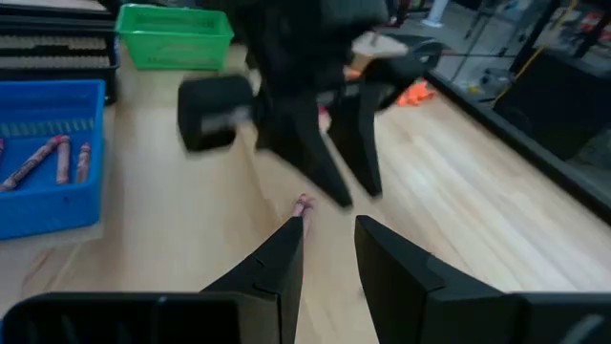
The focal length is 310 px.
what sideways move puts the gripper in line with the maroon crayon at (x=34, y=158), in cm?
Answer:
left 25.7 centimetres
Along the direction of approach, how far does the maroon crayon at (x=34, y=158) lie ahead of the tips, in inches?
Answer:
6.7 inches
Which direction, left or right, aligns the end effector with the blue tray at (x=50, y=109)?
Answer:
left
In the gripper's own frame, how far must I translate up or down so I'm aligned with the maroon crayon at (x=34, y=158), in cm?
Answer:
down 2.9 centimetres
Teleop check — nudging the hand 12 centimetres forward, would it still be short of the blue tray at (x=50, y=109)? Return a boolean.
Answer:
true
